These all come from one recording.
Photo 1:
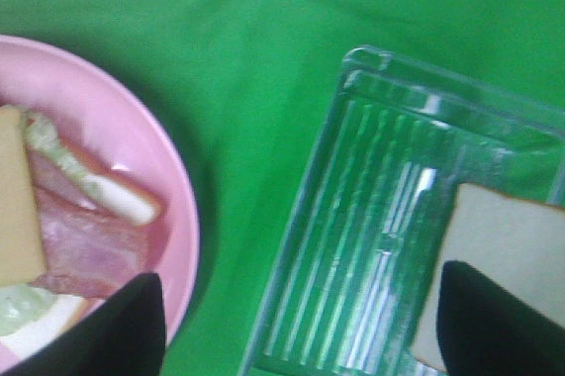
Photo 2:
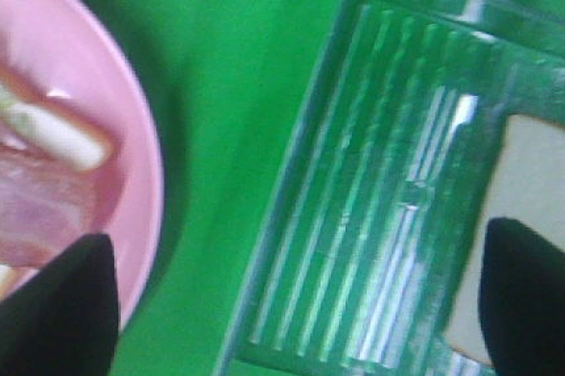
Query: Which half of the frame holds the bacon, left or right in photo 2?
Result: left
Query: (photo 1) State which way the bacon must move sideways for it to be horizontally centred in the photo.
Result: right
